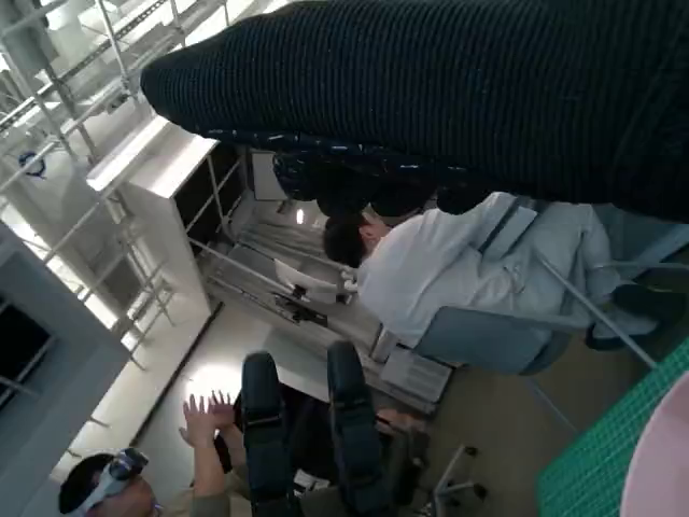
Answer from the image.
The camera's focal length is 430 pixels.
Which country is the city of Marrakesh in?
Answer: Marrakesh is in Morocco.
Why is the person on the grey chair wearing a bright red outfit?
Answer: The person on the grey chair is wearing white clothes, not a red outfit.
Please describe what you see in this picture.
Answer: A sideways view of an indoor workspace shows a person in white clothes on a grey chair, another person with a headset and raised hands, metal framing, and dark gripper parts close to the camera.
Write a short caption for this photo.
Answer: Tilted view of people in a workspace
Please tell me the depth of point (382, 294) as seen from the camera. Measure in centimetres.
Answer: 110.8
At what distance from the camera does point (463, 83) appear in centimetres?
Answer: 7.2
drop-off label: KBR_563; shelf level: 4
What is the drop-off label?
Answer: The drop-off label is KBR_563.
